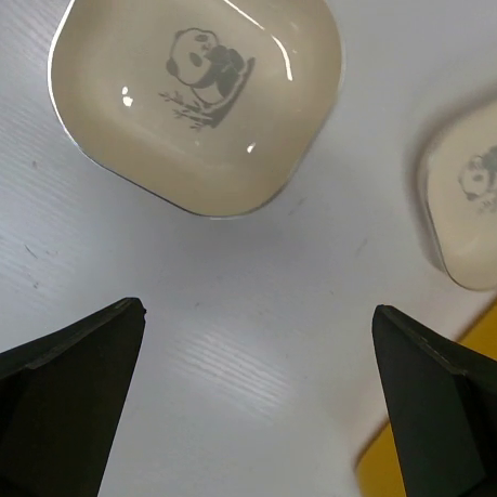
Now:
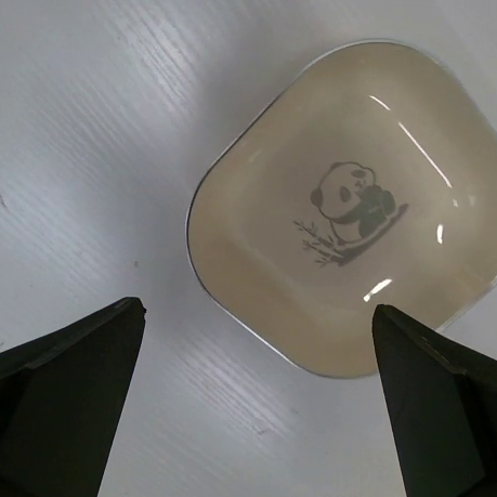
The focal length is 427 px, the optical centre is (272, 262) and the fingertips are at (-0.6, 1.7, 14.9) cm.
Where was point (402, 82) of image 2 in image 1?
out of view
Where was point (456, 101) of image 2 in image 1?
out of view
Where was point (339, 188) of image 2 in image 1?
[189, 55]
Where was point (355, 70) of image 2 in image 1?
out of view
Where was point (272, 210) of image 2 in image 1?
[137, 87]
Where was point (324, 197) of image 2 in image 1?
[178, 66]
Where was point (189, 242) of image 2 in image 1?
[67, 128]
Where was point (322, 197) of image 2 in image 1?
[176, 66]
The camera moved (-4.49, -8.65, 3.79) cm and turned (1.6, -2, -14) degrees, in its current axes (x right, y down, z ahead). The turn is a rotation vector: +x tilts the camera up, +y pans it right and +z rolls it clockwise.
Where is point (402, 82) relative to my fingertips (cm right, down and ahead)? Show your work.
Match in image 1: out of view, so can't triangulate
Depth by eye ~ 19.6 cm
Right of the camera = (x - centre x) * depth / focal length = (402 - 272) * 19.6 / 427 = 6.0 cm
Down from the camera = (y - centre y) * depth / focal length = (82 - 262) * 19.6 / 427 = -8.3 cm
Offset = (right, down, depth) - fingertips = (6.0, -8.3, 19.6) - (-0.6, 1.7, 14.9) = (6.6, -10.0, 4.7) cm
If I closed now, would that point be between the fingertips? no
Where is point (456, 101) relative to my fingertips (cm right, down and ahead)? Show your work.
Match in image 1: out of view, so can't triangulate
Depth by eye ~ 19.6 cm
Right of the camera = (x - centre x) * depth / focal length = (456 - 272) * 19.6 / 427 = 8.4 cm
Down from the camera = (y - centre y) * depth / focal length = (101 - 262) * 19.6 / 427 = -7.4 cm
Offset = (right, down, depth) - fingertips = (8.4, -7.4, 19.6) - (-0.6, 1.7, 14.9) = (9.0, -9.1, 4.7) cm
If I closed now, would that point be between the fingertips? no
